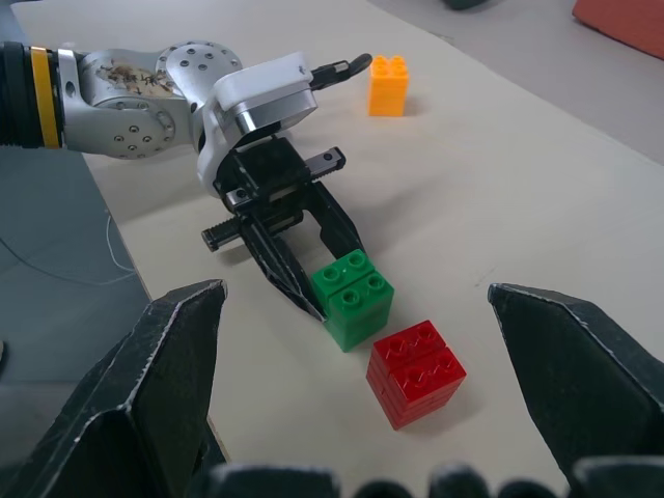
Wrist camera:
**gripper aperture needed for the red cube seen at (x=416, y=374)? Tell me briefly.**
4.3 cm

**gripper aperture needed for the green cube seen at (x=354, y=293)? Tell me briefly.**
3.5 cm

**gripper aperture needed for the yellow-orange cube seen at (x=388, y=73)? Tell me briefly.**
3.2 cm

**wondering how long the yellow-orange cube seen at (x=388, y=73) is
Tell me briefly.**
4.8 cm.

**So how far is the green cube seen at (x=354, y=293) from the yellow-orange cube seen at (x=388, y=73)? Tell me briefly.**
The distance is about 22.4 cm.

